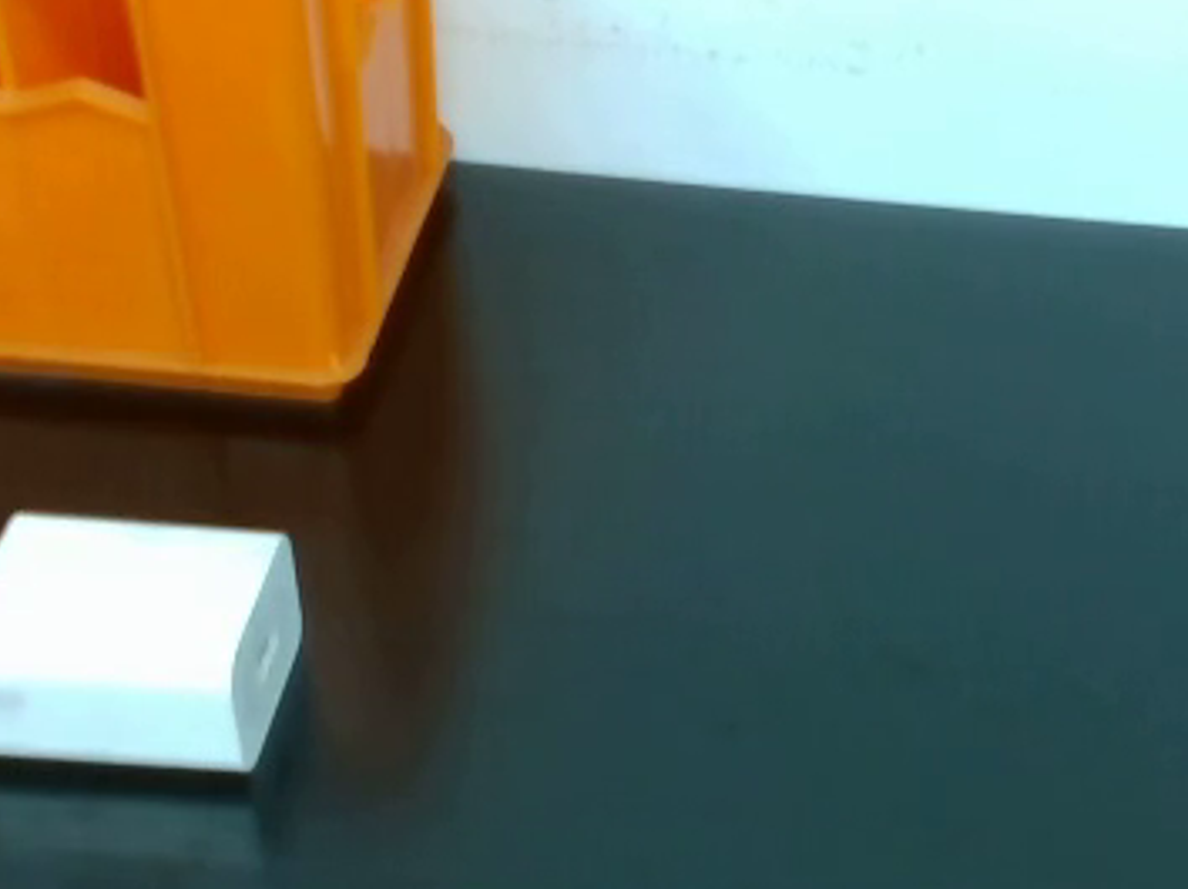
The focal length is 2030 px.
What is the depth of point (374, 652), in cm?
43.9
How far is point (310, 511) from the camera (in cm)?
47.7
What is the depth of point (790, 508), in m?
0.494
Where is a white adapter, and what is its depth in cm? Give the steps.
Position in the image: (105, 642)
Edge pixels: (84, 764), (103, 520)
Apparent size = √((103 - 84)² + (764 - 520)²) = 245 px
True size ≈ 5.0 cm
Distance = focal length · true size / apparent size = 2030 · 5.0 / 245 = 41.4 cm
